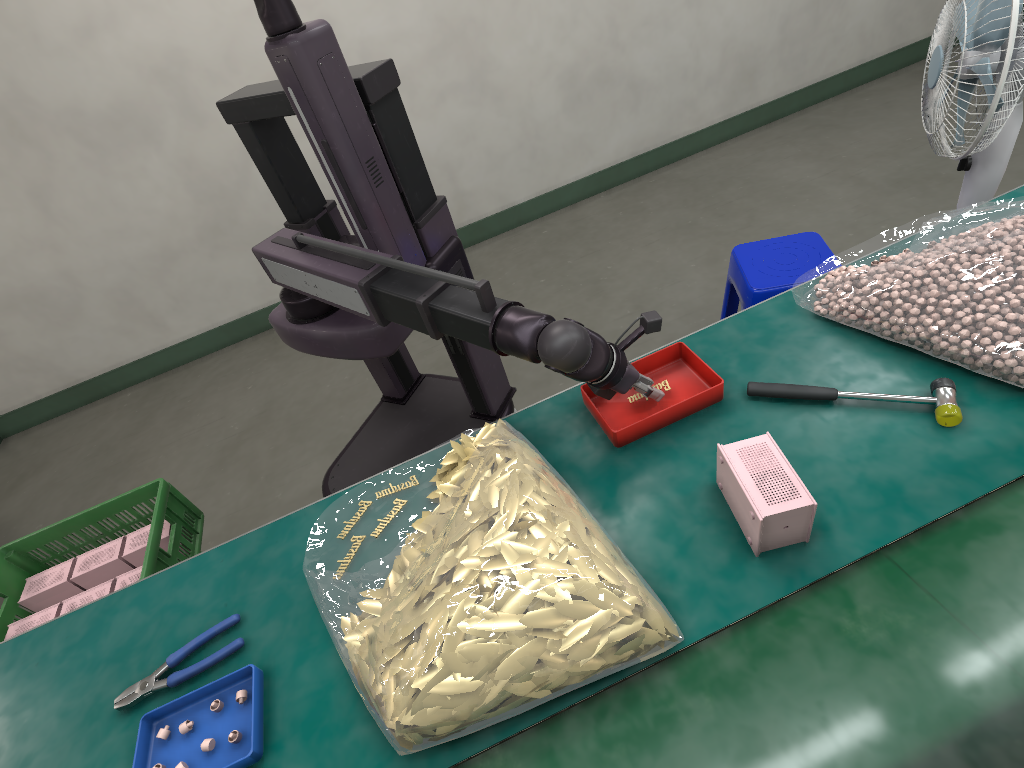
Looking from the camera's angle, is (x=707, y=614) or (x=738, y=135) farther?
(x=738, y=135)

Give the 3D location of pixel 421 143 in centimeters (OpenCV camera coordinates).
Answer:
(-43.7, -116.1, 262.0)

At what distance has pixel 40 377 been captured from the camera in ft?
8.73

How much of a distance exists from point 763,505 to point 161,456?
249.4 centimetres

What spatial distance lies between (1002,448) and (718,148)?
2892 millimetres

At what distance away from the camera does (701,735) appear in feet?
1.79

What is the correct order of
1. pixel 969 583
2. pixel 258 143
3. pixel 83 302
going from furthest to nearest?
pixel 83 302 > pixel 258 143 > pixel 969 583

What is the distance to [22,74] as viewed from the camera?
79.13 inches

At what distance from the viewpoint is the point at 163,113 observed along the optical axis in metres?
2.22

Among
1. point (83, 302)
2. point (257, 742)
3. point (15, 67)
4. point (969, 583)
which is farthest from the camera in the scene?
point (83, 302)

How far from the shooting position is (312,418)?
2270mm

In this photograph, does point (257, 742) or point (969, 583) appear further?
point (257, 742)

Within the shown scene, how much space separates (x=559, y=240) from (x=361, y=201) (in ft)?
6.20

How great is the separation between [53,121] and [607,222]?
240.3 cm

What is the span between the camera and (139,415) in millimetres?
2612

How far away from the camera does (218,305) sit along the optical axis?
2.75 metres

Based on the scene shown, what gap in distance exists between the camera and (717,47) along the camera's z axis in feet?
9.30

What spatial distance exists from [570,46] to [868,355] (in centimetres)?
236.7

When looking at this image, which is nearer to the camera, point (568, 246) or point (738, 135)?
point (568, 246)

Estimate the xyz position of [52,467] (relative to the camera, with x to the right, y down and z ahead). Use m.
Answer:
(-2.100, 0.382, 2.480)

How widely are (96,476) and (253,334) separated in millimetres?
953

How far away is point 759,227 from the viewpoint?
8.077 ft

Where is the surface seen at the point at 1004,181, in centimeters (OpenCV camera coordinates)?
(205.6, -84.5, 226.5)
